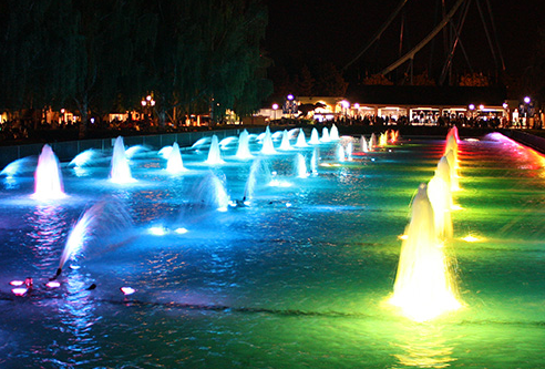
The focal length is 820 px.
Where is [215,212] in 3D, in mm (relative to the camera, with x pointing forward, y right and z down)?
(18613, -1293, 626)

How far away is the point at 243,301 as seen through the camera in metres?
10.0

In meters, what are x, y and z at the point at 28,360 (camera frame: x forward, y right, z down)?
(7.68, -2.27, 1.64)

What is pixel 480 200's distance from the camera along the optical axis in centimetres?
2161

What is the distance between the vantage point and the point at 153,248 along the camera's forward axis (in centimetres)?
1364

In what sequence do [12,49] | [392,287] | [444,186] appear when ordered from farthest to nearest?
[12,49] → [444,186] → [392,287]

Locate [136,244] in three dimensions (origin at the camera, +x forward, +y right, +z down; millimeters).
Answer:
(14067, -2320, 1021)

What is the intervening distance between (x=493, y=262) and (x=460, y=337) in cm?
448

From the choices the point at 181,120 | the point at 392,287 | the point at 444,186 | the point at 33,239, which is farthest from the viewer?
the point at 181,120

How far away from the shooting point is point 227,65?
5659 cm

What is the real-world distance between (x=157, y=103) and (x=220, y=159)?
63.2ft

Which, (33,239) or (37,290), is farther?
(33,239)

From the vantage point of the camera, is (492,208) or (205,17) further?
(205,17)

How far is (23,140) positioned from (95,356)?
1348 inches

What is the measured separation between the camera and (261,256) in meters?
13.0

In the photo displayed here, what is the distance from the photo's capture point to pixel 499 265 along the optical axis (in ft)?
40.9

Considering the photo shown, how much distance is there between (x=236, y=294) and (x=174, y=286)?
0.91m

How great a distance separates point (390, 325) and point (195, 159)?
31.6 metres

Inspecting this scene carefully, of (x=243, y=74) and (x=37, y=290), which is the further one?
(x=243, y=74)

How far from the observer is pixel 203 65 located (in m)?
55.2

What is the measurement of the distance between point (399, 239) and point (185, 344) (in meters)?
7.24

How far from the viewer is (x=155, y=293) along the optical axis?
1038 centimetres

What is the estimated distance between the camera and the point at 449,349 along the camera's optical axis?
8.09 meters
